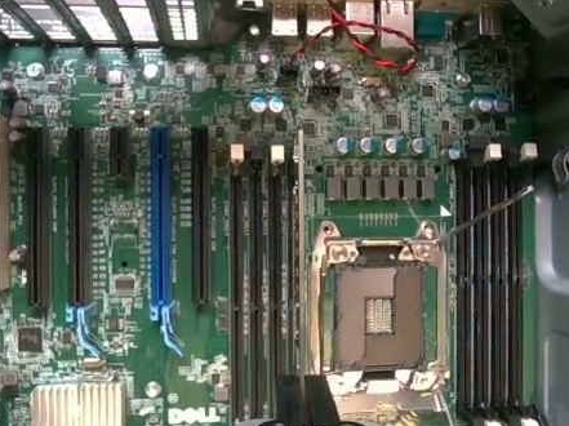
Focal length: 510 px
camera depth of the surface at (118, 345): 261 millimetres.
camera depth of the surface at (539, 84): 279 millimetres.
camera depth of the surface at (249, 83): 269 millimetres.
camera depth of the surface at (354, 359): 277 millimetres.
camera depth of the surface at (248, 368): 269 millimetres.
